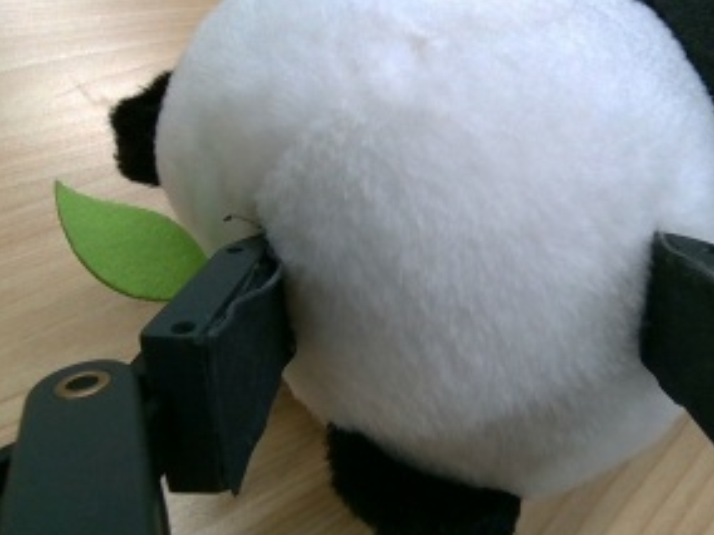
**Question:** How much distance separates the camera from pixel [544, 413]? Answer in a sentence.
**Answer:** That's 9.4 centimetres.

**Question:** How much distance separates the camera from pixel [534, 312]? Answer in a sentence.
**Answer:** That's 8.9 centimetres.

**Question:** How much distance separates the camera from the green felt leaf located at [126, 244]? Answer in a sentence.
**Answer:** That's 18.0 centimetres.

**Question:** How much distance separates the camera from pixel [400, 340]? Answer in a sentence.
**Answer:** That's 9.3 centimetres.

